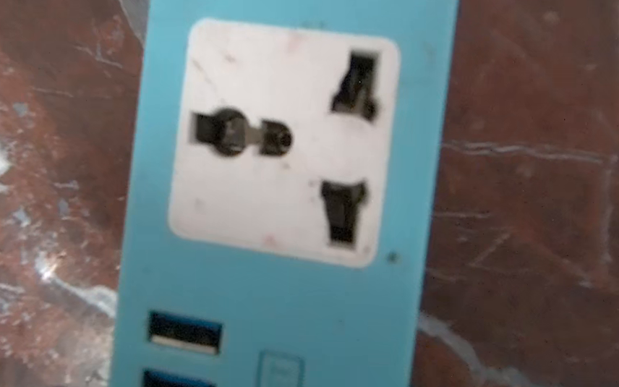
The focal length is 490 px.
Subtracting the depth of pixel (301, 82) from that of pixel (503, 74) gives 0.030 meters.
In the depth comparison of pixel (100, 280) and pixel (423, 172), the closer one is pixel (423, 172).
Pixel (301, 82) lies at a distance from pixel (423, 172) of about 0.023 meters.
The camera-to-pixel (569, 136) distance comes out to 0.109 meters.
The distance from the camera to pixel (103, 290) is 0.112 meters.
